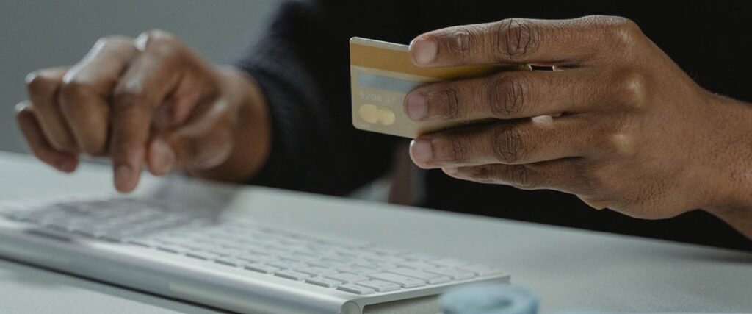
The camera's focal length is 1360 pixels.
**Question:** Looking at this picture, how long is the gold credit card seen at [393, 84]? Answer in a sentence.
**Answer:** The real-world length of the gold credit card seen at [393, 84] comes to approximately 7.6 centimeters.

